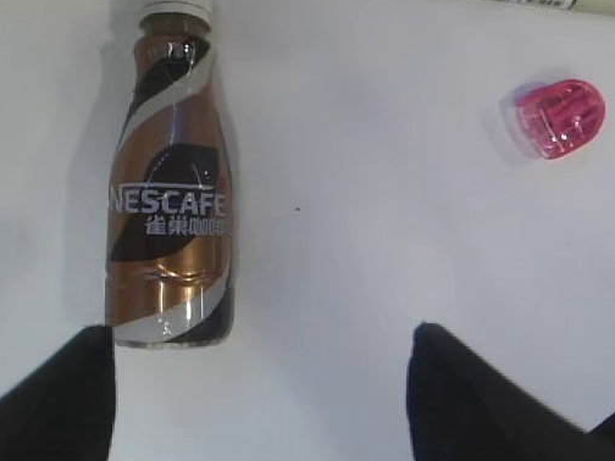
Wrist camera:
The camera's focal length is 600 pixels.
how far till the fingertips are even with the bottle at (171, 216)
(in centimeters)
The remaining forward travel before the fingers are even with the bottle at (171, 216) is 13.3 cm.

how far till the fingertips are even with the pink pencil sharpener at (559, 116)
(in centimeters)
The remaining forward travel before the fingers are even with the pink pencil sharpener at (559, 116) is 21.7 cm.

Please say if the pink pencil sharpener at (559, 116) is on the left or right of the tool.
The pink pencil sharpener at (559, 116) is positioned to the gripper's right.

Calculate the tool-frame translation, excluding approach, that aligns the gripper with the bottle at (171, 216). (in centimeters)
Aligning the claw with the bottle at (171, 216) in the tool frame takes 3.7 cm to the left and 2.0 cm down.

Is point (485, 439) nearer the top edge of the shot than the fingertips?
No.

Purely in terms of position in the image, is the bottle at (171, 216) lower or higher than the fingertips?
In the image, the bottle at (171, 216) appears higher than the fingertips.

